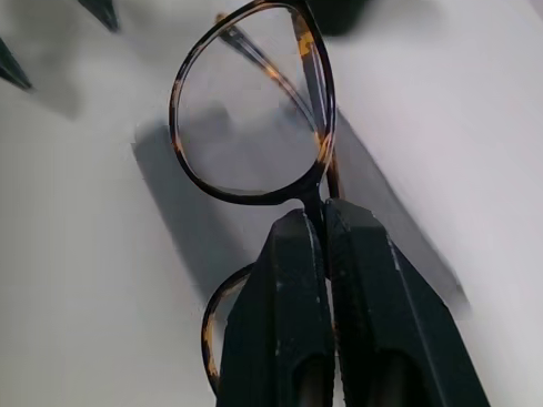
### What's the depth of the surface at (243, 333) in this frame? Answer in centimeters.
6.4

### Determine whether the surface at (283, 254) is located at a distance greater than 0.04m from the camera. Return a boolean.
True

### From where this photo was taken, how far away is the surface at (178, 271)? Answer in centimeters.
21.9

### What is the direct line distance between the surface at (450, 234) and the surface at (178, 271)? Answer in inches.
6.8

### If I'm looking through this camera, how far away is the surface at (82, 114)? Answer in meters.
0.247

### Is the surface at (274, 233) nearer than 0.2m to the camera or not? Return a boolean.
True

